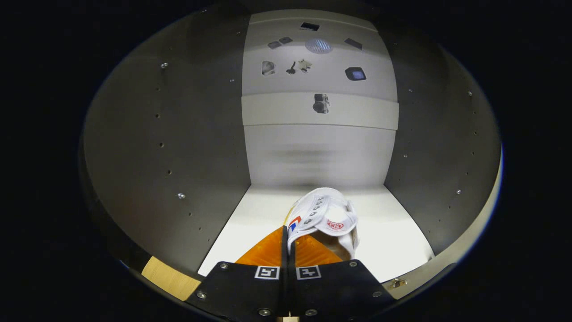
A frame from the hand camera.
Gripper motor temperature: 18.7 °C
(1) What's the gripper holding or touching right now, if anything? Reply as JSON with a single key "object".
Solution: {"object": "white item with red and blue markings"}
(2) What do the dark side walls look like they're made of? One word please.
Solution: Metal
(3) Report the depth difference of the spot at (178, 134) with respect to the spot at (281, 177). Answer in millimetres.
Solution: About -213 mm.
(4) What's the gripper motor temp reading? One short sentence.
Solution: The gripper motor temperature reads 18.7 °C.
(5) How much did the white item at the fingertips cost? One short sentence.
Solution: I can't tell its price from a photo.
